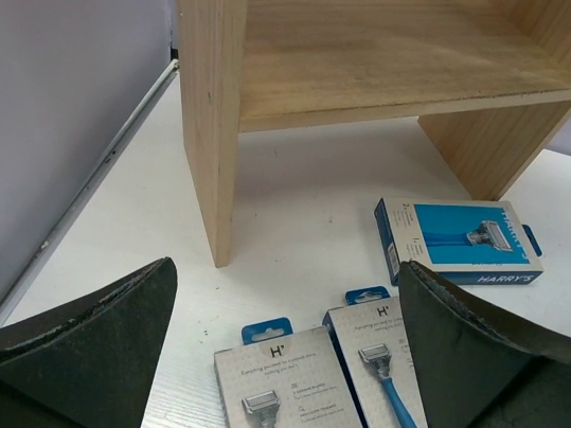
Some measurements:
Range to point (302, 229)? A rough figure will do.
52 centimetres
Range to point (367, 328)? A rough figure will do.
41 centimetres
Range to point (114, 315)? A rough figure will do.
10 centimetres
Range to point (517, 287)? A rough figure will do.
51 centimetres
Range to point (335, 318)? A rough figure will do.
42 centimetres
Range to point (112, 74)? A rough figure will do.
57 centimetres
